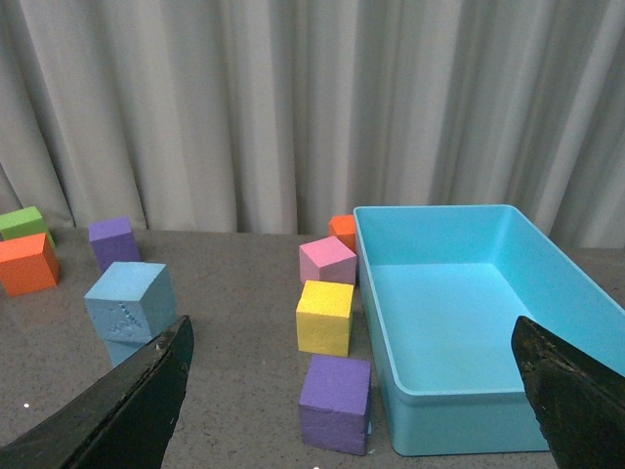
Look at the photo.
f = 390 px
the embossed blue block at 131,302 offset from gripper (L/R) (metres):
left: 0.183
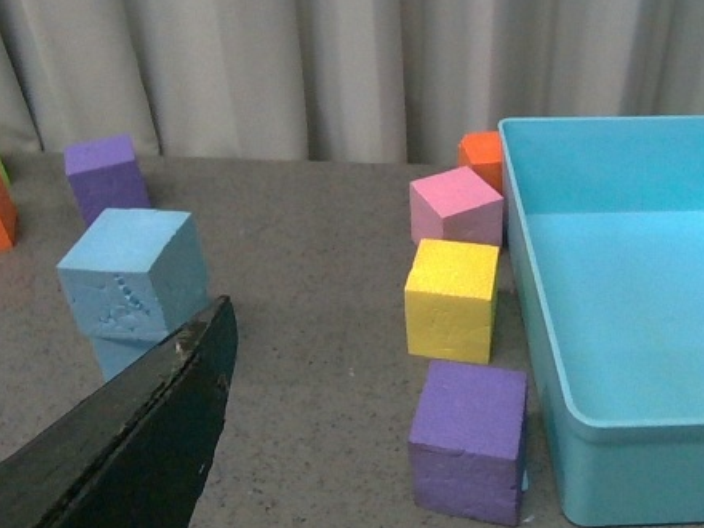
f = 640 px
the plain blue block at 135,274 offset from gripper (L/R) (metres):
left: 0.182
